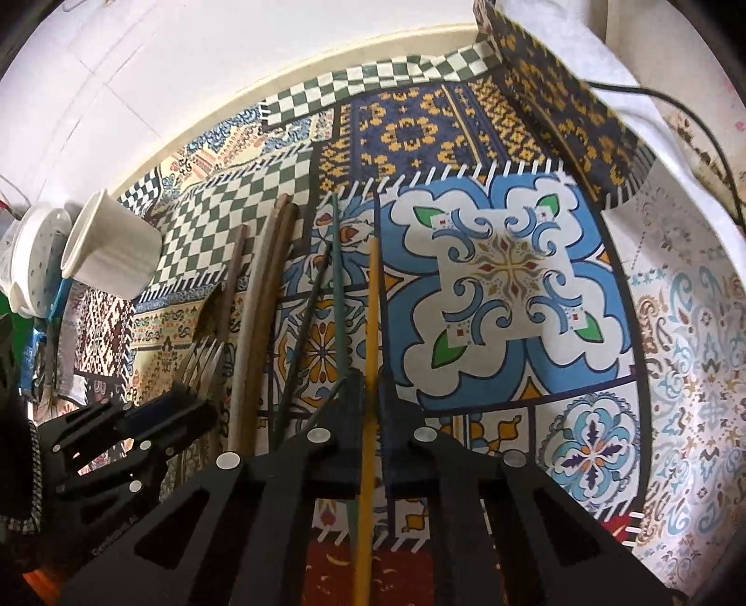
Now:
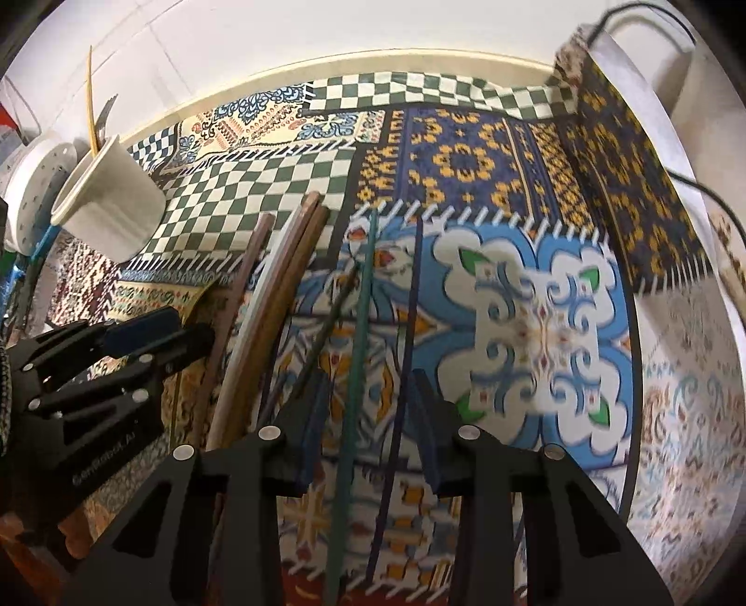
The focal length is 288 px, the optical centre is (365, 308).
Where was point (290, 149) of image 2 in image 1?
[258, 164]
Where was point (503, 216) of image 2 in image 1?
[451, 170]
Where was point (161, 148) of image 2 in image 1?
[147, 192]
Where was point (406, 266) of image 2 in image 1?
[369, 235]
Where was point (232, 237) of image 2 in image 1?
[223, 251]
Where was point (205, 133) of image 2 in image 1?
[183, 169]
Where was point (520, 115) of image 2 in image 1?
[458, 78]
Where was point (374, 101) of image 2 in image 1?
[322, 103]
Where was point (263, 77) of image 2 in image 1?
[220, 108]
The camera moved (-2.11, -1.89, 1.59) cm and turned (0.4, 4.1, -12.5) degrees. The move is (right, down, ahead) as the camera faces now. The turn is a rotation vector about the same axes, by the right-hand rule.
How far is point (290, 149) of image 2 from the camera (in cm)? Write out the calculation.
Match in image 1: (258, 164)
Lens distortion: too large to triangulate
Estimated depth ≈ 20.1 cm
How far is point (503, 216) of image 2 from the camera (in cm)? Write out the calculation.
Match in image 1: (451, 170)
Lens distortion: too large to triangulate
Estimated depth ≈ 14.8 cm
